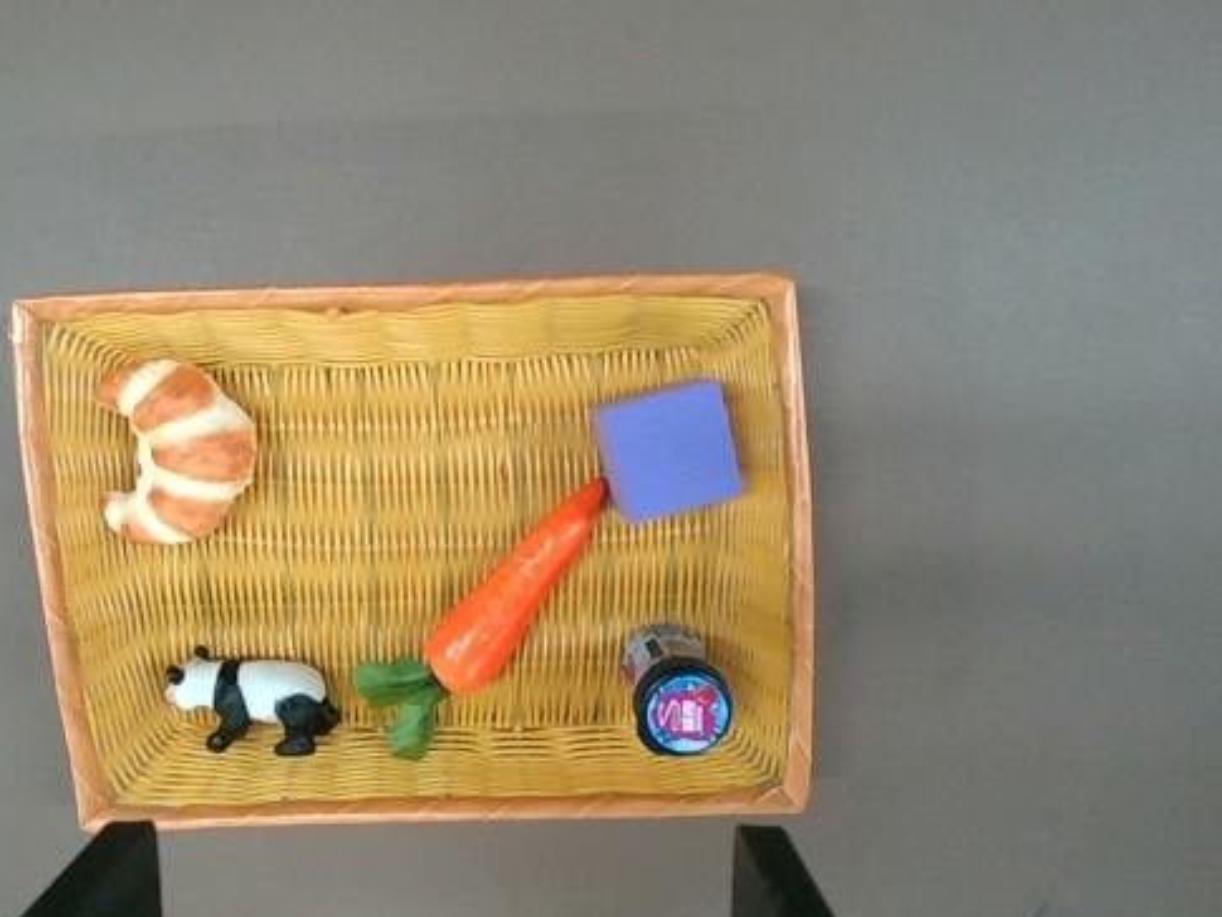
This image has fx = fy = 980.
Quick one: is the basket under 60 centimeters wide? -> Yes.
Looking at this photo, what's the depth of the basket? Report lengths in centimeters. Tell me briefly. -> 55.4 centimeters from the camera.
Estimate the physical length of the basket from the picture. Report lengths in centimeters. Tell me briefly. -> close to 40.0 centimeters
